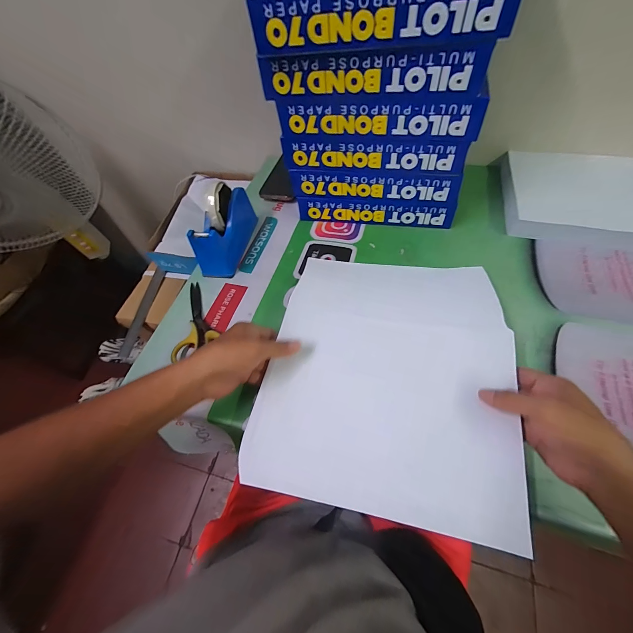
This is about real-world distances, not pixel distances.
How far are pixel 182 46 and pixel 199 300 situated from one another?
0.954m

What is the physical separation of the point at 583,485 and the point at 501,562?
0.836 metres

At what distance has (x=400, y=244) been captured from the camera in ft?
1.629

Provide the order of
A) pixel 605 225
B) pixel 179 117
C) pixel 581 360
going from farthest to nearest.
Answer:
pixel 179 117, pixel 605 225, pixel 581 360

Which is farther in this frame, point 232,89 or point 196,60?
point 232,89

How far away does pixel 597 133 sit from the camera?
596mm

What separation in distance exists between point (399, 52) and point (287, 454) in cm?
46.9

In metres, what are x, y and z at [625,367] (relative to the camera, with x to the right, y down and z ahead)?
(0.389, 0.064, 0.355)

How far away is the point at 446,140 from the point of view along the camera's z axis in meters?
0.383

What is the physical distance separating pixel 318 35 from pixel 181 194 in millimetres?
567

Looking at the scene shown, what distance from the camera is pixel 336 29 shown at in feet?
1.005

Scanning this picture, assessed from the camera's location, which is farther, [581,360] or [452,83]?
[581,360]

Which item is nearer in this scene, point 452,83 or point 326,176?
point 452,83

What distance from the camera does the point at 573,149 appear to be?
62.8 centimetres

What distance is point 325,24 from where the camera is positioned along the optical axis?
30.4 centimetres

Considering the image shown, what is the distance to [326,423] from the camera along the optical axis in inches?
13.18

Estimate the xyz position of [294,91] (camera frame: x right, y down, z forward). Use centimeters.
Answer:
(-3.0, -30.0, 37.6)

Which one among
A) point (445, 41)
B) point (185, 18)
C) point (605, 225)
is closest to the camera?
point (445, 41)

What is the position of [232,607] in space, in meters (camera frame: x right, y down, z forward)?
(-0.066, 0.227, 0.219)

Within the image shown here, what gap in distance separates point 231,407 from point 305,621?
216mm

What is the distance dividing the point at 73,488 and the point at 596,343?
60.5cm

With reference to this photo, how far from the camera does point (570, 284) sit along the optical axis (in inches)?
16.55

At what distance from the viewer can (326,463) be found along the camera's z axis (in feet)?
1.041
